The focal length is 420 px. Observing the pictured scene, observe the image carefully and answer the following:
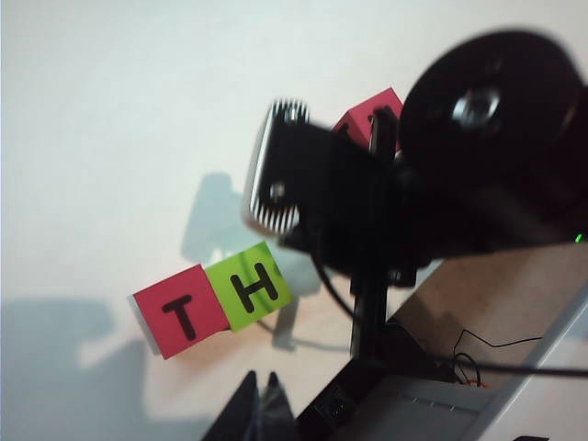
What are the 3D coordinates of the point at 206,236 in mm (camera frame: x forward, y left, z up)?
(361, 83, -13)

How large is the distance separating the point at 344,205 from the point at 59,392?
0.262m

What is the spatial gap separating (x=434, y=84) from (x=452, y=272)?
1.198 m

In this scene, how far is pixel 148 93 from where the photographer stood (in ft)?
1.235

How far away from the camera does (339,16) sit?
1.439ft

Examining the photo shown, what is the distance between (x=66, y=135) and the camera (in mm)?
353

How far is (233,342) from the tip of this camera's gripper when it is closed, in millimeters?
265

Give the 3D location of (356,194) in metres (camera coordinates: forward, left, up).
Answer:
(0.233, -0.030, 0.015)

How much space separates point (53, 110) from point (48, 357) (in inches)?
7.94

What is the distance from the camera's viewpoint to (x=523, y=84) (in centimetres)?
13.9

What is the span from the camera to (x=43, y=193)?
34.0 cm

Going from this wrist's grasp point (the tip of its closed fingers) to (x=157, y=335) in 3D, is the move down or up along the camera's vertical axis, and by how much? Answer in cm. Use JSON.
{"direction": "down", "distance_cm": 4.1}

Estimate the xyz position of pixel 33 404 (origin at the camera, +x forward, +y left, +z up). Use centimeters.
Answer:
(30.9, 19.9, -13.6)

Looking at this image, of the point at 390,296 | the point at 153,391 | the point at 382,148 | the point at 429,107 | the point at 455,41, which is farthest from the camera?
the point at 455,41

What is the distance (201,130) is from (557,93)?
0.305 m

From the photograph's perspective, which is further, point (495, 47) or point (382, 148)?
point (382, 148)

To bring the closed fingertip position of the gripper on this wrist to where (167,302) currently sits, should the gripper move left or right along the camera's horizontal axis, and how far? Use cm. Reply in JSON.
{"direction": "left", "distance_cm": 8.6}

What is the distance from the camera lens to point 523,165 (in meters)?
0.133

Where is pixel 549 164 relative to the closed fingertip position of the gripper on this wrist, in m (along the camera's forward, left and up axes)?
(0.040, -0.089, 0.056)

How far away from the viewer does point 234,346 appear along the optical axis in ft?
1.141

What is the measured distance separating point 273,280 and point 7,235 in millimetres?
212

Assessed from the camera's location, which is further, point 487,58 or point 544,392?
point 544,392

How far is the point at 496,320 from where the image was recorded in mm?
1270

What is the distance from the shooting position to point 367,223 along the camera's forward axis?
0.233 metres

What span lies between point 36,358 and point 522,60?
14.23 inches

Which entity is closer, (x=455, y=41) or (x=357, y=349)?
(x=357, y=349)

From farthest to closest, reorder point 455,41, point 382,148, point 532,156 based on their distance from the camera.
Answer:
point 455,41 → point 382,148 → point 532,156
